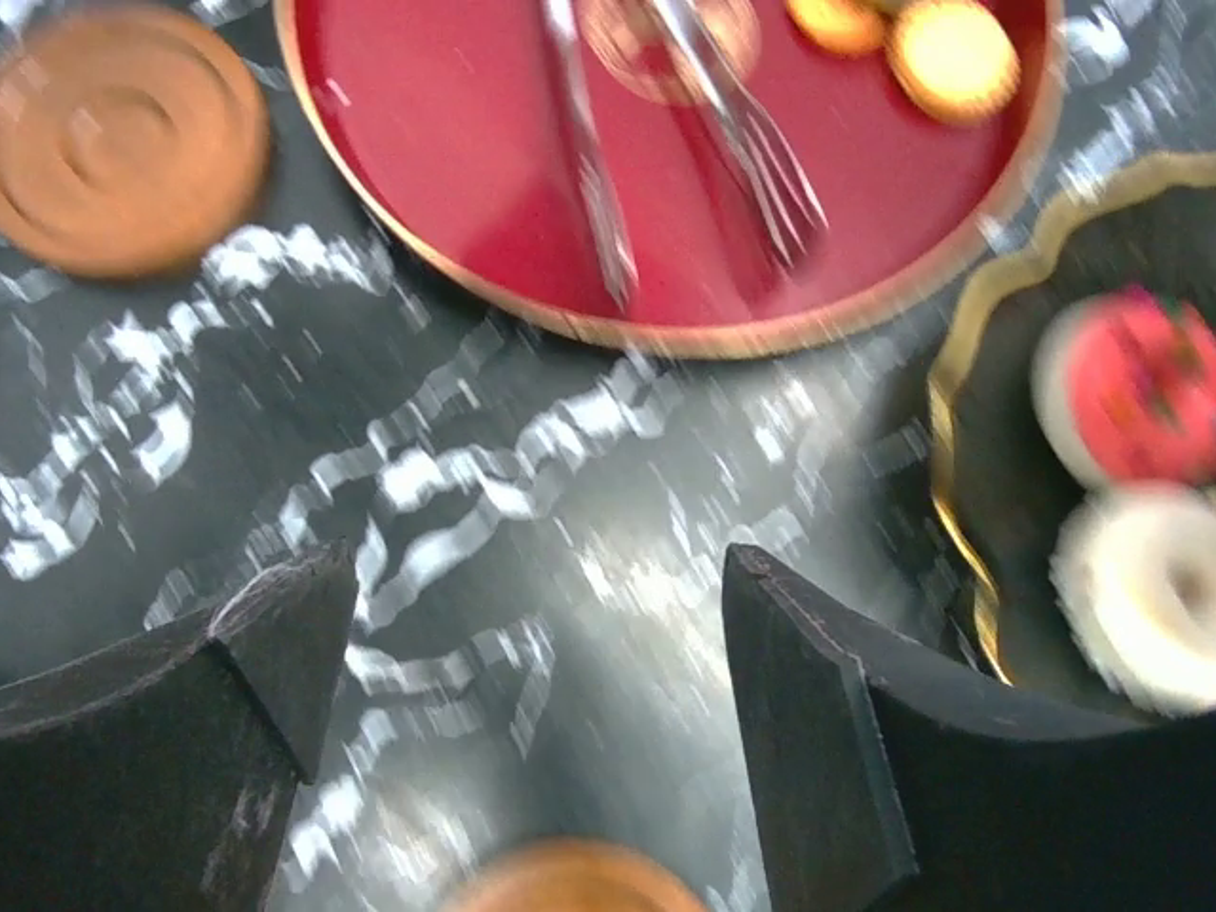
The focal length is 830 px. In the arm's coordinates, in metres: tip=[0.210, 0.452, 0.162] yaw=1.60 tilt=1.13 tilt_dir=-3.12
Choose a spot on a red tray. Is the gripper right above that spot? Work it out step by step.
Red tray: at (420, 75)
Where the gripper would land: (541, 620)
Gap right in the image ≈ -0.047 m
Gap up in the image ≈ 0.211 m
Image right, in the arm's axes = (cos(yaw), sin(yaw)) = (cos(1.60), sin(1.60)) = (-0.029, 1.000)
Image up, in the arm's axes = (-sin(yaw), cos(yaw)) = (-1.000, -0.029)
Move = gap right × image right + gap up × image up = -0.047 × (-0.029, 1.000) + 0.211 × (-1.000, -0.029) = (-0.210, -0.053) m
Goal = tip + move = (0.210, 0.452) + (-0.210, -0.053) = (0.000, 0.399) m
Distance to move = √((-0.210)² + (-0.053)²) = 0.217 m
Lined up (within 0.02 m)? 0.217 ≥ 0.02, so no
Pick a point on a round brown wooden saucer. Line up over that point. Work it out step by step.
Round brown wooden saucer: at (570, 874)
Where the gripper would land: (541, 620)
Gap right in the image ≈ 0.010 m
Gap up in the image ≈ -0.080 m
Image right, in the arm's axes = (cos(yaw), sin(yaw)) = (cos(1.60), sin(1.60)) = (-0.029, 1.000)
Image up, in the arm's axes = (-sin(yaw), cos(yaw)) = (-1.000, -0.029)
Move = gap right × image right + gap up × image up = 0.010 × (-0.029, 1.000) + (-0.080) × (-1.000, -0.029) = (0.080, 0.012) m
Goal = tip + move = (0.210, 0.452) + (0.080, 0.012) = (0.290, 0.464) m
Distance to move = √(0.080² + 0.012²) = 0.081 m
Lined up before moving (within 0.02 m)? 0.081 ≥ 0.02, so no
